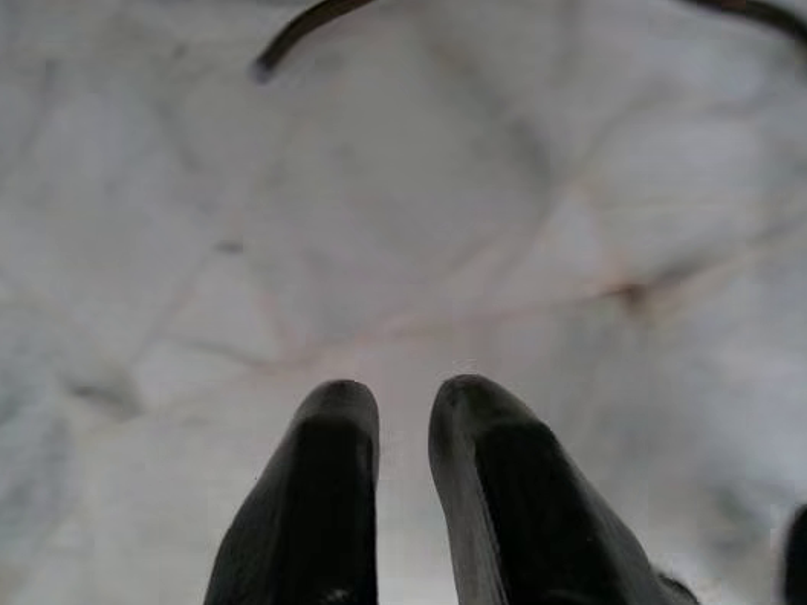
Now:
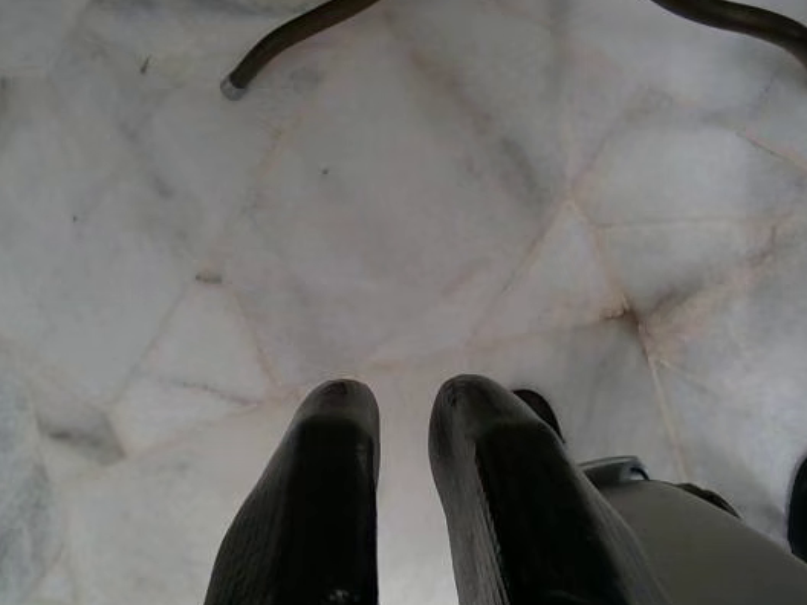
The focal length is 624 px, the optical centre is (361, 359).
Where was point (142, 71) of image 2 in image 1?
[177, 54]
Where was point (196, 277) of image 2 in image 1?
[217, 245]
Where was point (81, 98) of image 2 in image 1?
[120, 78]
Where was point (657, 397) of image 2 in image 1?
[656, 371]
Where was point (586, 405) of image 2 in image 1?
[586, 376]
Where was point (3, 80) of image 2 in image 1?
[49, 61]
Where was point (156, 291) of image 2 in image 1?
[180, 257]
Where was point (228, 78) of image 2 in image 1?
[256, 60]
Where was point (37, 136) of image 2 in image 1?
[76, 113]
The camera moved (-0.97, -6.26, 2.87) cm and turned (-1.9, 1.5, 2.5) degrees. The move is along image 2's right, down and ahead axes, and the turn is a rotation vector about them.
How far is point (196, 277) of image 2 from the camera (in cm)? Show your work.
Match in image 1: (217, 245)
Lens distortion: small
Corrected for the turn = (217, 245) rotated by (1.9, -1.5, -2.5) degrees = (193, 230)
Parallax in y = 230 - 277 = -47 px
Pixels from centre = 230 - 359 = -129 px
Depth = (focal length · move down - pixels from centre · move ahead) / parallax = (624 · (-6.26) - (-129) · 2.87) / (-47) = (-3906.24 - (-370.23)) / (-47) = -3536.01 / (-47) = 75.2 cm
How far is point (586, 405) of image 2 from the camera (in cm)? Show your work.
Match in image 1: (586, 376)
Lens distortion: small
Corrected for the turn = (586, 376) rotated by (1.9, -1.5, -2.5) degrees = (568, 346)
Parallax in y = 346 - 405 = -59 px
Pixels from centre = 346 - 359 = -13 px
Depth = (focal length · move down - pixels from centre · move ahead) / parallax = (624 · (-6.26) - (-13) · 2.87) / (-59) = (-3906.24 - (-37.31)) / (-59) = -3868.93 / (-59) = 65.6 cm
